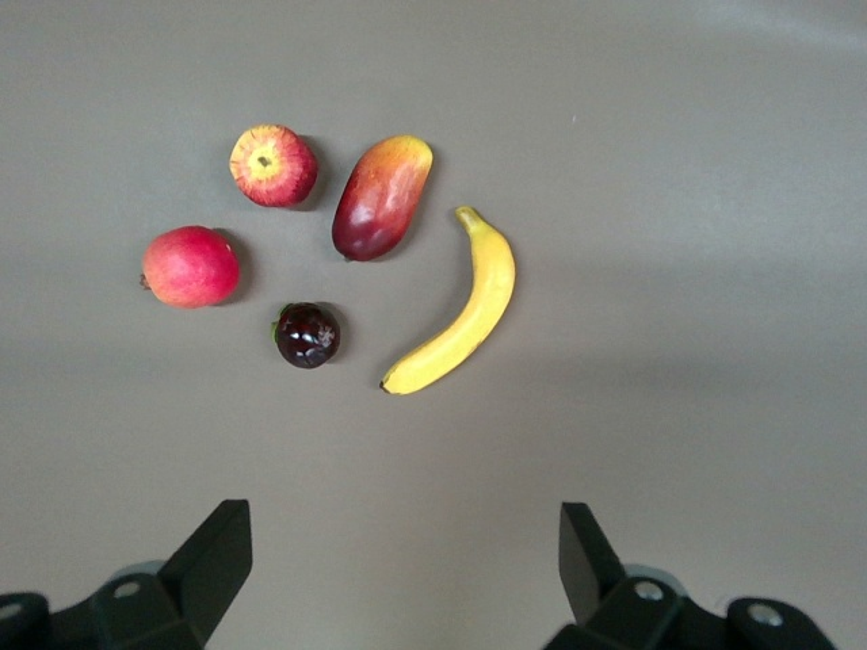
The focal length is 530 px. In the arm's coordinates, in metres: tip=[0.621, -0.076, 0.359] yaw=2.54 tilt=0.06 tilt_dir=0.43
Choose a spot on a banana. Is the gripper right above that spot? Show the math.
Banana: at (443, 352)
Going straight down, the gripper lands at: (437, 349)
Error right in the picture ≈ 0.006 m
Error up in the picture ≈ -0.003 m
Picture right, in the arm's axes = (cos(yaw), sin(yaw)) = (cos(2.54), sin(2.54)) = (-0.824, 0.566)
Picture up, in the arm's axes = (-sin(yaw), cos(yaw)) = (-0.566, -0.824)
Move = error right * picture right + error up * picture up = 0.006 * (-0.824, 0.566) + (-0.003) * (-0.566, -0.824) = (-0.003, 0.006) m
New position = tip + move = (0.621, -0.076) + (-0.003, 0.006) = (0.618, -0.070) m
Length of the move = sqrt((-0.003)^2 + 0.006^2) = 0.007 m
Lined up (within 0.02 m)? 0.007 < 0.02, so yes
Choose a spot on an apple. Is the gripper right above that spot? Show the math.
Apple: at (272, 163)
Going straight down, the gripper lands at: (437, 349)
Error right in the picture ≈ -0.133 m
Error up in the picture ≈ 0.166 m
Picture right, in the arm's axes = (cos(yaw), sin(yaw)) = (cos(2.54), sin(2.54)) = (-0.824, 0.566)
Picture up, in the arm's axes = (-sin(yaw), cos(yaw)) = (-0.566, -0.824)
Move = error right * picture right + error up * picture up = -0.133 * (-0.824, 0.566) + 0.166 * (-0.566, -0.824) = (0.016, -0.212) m
New position = tip + move = (0.621, -0.076) + (0.016, -0.212) = (0.637, -0.288) m
Length of the move = sqrt(0.016^2 + (-0.212)^2) = 0.213 m
Lined up (within 0.02 m)? 0.213 >= 0.02, so no
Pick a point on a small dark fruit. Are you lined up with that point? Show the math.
Small dark fruit: at (305, 328)
Going straight down, the gripper lands at: (437, 349)
Error right in the picture ≈ -0.118 m
Error up in the picture ≈ 0.023 m
Picture right, in the arm's axes = (cos(yaw), sin(yaw)) = (cos(2.54), sin(2.54)) = (-0.824, 0.566)
Picture up, in the arm's axes = (-sin(yaw), cos(yaw)) = (-0.566, -0.824)
Move = error right * picture right + error up * picture up = -0.118 * (-0.824, 0.566) + 0.023 * (-0.566, -0.824) = (0.084, -0.086) m
New position = tip + move = (0.621, -0.076) + (0.084, -0.086) = (0.705, -0.162) m
Length of the move = sqrt(0.084^2 + (-0.086)^2) = 0.120 m
Lined up (within 0.02 m)? 0.120 >= 0.02, so no
